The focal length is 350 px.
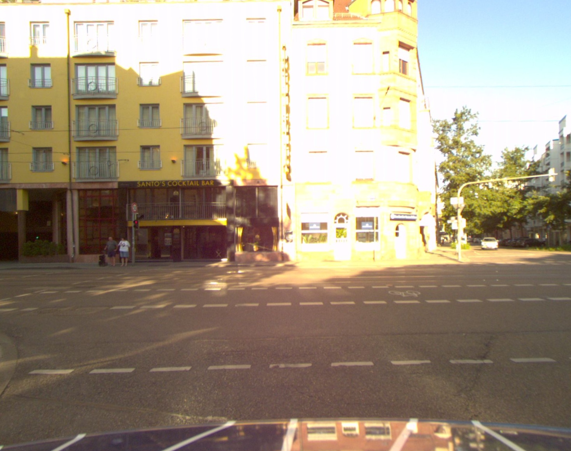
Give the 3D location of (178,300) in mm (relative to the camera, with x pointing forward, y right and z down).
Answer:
(9295, -2788, 1972)

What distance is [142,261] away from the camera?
23260mm

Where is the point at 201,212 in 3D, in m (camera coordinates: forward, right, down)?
(23.45, -5.47, -0.84)

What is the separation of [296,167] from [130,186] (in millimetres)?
10796

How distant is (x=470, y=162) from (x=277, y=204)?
36895 millimetres

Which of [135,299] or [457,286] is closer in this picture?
[135,299]

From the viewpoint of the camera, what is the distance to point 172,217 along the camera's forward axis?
2308 centimetres

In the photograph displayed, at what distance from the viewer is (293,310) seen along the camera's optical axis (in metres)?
7.75

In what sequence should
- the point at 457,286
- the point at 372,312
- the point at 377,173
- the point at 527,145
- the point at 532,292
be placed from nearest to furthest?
the point at 372,312
the point at 532,292
the point at 457,286
the point at 377,173
the point at 527,145

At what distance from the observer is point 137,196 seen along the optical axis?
23.8 m

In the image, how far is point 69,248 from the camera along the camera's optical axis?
921 inches

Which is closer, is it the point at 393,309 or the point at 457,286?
the point at 393,309

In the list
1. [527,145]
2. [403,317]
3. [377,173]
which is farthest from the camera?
[527,145]

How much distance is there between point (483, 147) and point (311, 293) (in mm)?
49128

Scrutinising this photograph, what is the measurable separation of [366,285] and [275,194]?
511 inches

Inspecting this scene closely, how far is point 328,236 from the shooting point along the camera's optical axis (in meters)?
28.4

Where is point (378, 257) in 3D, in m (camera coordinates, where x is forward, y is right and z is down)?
(22.76, 6.09, 2.09)

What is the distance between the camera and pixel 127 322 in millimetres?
6993

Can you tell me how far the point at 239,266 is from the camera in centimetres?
2057

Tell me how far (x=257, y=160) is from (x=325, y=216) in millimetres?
5689

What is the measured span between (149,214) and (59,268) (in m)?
5.97

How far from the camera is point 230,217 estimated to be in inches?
912

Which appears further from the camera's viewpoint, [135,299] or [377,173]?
[377,173]
